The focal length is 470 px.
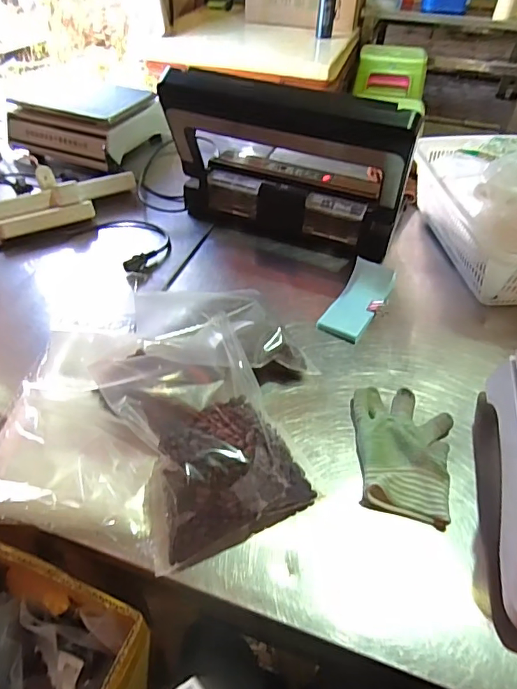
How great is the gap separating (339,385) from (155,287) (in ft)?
1.050

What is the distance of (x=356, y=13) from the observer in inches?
82.06

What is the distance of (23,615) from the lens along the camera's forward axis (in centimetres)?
47.5

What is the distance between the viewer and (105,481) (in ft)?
1.587

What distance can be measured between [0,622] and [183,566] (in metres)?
0.230

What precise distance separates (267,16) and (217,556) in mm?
2464

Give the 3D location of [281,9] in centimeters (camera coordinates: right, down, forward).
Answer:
(10.3, -151.3, 215.5)

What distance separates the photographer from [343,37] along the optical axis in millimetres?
2120

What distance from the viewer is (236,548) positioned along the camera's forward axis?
46.4 centimetres

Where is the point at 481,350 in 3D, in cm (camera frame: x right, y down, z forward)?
(31.4, 0.9, 67.0)

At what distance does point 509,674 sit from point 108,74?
2.766 m

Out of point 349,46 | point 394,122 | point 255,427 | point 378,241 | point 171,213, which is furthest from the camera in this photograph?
point 349,46

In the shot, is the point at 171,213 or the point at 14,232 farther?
the point at 171,213

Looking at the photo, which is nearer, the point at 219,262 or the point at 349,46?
the point at 219,262

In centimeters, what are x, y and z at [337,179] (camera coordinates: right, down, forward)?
(13.9, -29.0, 83.5)

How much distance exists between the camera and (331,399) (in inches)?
23.79

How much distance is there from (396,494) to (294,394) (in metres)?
0.174

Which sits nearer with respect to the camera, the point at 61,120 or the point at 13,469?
the point at 13,469

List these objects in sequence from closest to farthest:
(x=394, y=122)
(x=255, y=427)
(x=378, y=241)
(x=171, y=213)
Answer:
(x=255, y=427)
(x=394, y=122)
(x=378, y=241)
(x=171, y=213)

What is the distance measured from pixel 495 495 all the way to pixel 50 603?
49.2cm

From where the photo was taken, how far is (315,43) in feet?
6.932

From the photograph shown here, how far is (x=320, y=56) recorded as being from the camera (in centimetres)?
212.0

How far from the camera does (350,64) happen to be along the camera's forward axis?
7.289 ft
